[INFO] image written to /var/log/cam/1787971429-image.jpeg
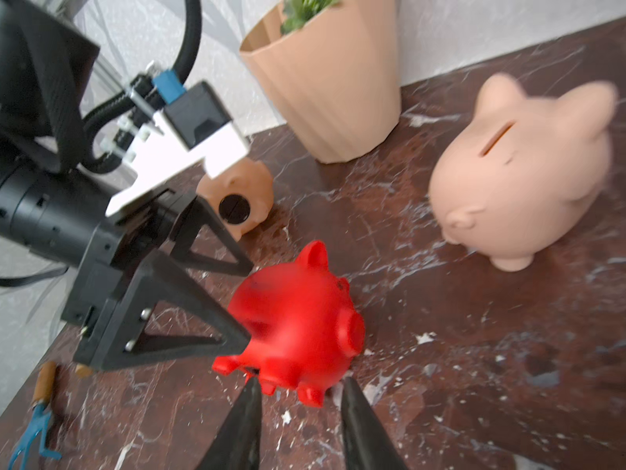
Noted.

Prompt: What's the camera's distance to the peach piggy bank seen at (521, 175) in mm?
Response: 177 mm

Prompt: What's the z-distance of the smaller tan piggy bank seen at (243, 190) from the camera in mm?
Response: 362 mm

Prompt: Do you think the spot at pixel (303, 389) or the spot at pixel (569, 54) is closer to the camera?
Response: the spot at pixel (303, 389)

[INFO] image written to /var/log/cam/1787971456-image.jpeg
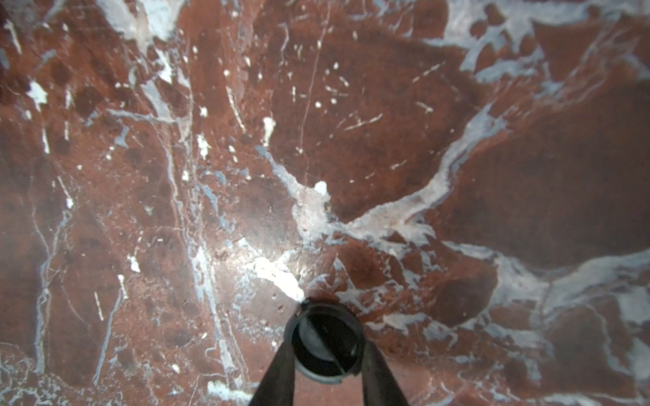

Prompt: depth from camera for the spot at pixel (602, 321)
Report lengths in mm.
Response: 91 mm

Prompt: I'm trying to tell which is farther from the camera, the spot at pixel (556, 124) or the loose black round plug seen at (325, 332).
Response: the loose black round plug seen at (325, 332)

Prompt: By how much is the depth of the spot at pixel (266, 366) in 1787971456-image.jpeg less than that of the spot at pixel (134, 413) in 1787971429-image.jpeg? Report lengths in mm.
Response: 205 mm

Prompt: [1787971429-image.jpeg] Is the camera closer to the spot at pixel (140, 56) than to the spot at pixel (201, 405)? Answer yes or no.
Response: no

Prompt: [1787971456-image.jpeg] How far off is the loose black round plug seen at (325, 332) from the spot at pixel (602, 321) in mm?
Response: 103 mm

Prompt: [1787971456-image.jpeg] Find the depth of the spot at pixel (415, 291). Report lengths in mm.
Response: 101 mm

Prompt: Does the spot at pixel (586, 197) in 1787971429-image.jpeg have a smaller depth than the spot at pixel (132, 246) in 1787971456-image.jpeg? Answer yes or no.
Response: no

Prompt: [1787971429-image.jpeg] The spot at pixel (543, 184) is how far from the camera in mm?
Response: 175 mm

